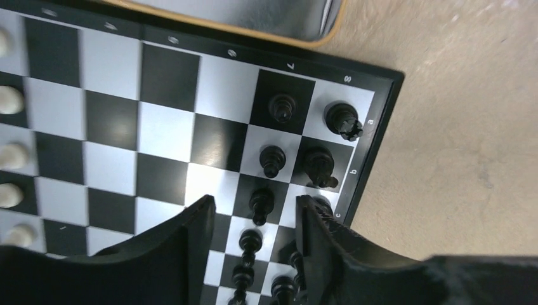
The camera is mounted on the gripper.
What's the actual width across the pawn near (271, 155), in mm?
15
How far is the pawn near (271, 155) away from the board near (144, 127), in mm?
77
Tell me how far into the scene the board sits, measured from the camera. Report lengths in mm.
160
